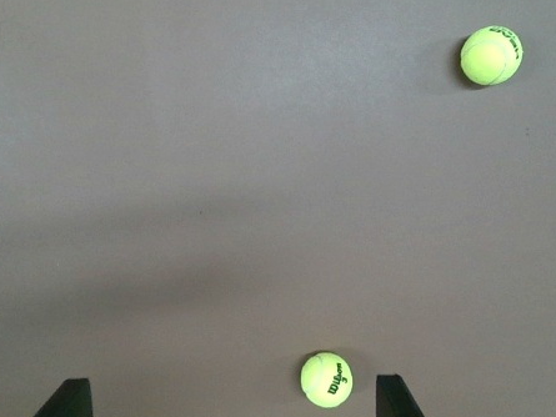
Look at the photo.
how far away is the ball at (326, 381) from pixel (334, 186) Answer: 25.1 cm
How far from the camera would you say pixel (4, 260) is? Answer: 63.2 cm
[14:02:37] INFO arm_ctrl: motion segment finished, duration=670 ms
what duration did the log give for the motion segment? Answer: 670 ms
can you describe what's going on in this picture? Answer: two yellow-green tennis balls are sitting on a plain greyish surface, one near the top right and the other near the bottom. the dark tips of a gripper poke in along the bottom edge. the rest of the surface is mostly bare, with some soft shadows on the left.
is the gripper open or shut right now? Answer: it's open, with a wide gap between its two fingers.
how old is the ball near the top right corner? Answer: can't tell from a photo
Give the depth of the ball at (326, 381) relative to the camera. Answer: 62.0 cm
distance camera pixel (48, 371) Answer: 66.4 cm
